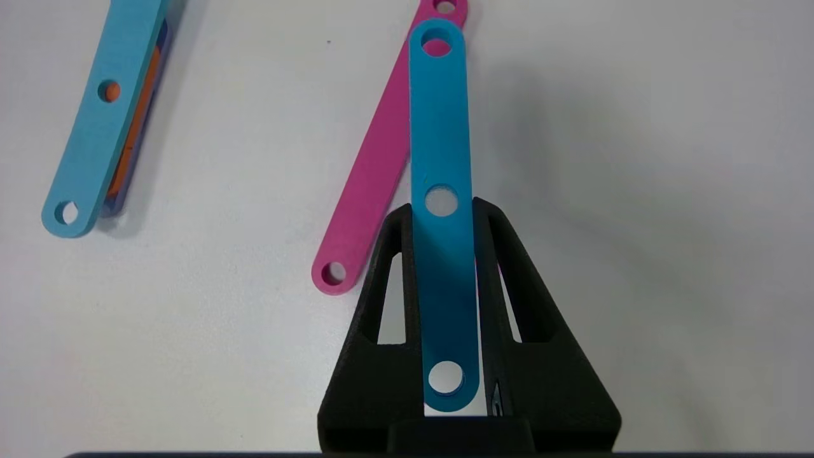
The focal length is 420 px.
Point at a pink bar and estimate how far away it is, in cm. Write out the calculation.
Pixel: (375, 178)
Edges: (355, 162), (399, 180)
Span in pixels = sqrt((399 - 355)^2 + (180 - 162)^2) = 48 px
Actual span: about 1.8 cm
Depth = focal length * actual span / span in pixels = 420 * 1.8 / 48 = 15.8 cm
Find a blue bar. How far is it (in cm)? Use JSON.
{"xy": [441, 128], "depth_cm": 12.5}
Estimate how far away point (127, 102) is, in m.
0.16
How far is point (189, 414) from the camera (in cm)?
16.3
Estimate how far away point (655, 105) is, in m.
0.16
